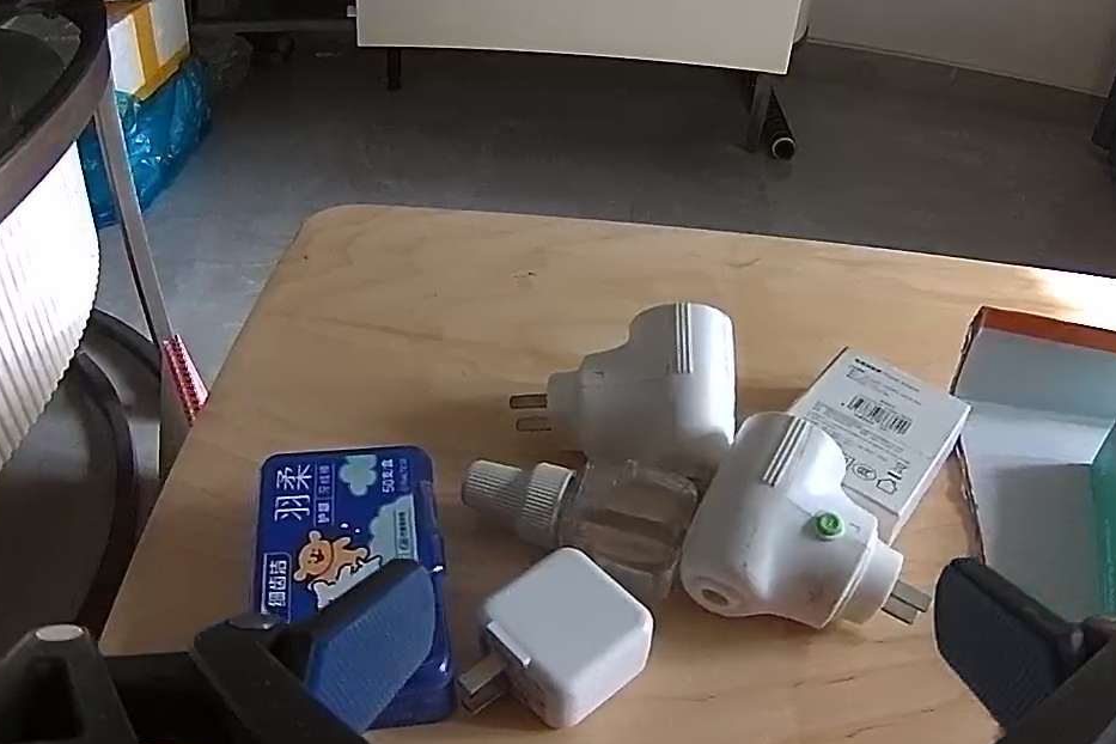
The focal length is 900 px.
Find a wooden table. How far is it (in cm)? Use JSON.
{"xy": [453, 293], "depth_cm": 39.6}
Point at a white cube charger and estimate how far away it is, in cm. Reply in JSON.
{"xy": [569, 636], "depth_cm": 24.0}
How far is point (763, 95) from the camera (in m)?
1.301
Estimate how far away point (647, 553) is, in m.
0.272
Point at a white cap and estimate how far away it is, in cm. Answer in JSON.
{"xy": [541, 501], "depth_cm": 27.7}
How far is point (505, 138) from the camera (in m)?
1.297
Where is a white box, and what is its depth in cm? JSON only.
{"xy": [880, 431], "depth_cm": 32.3}
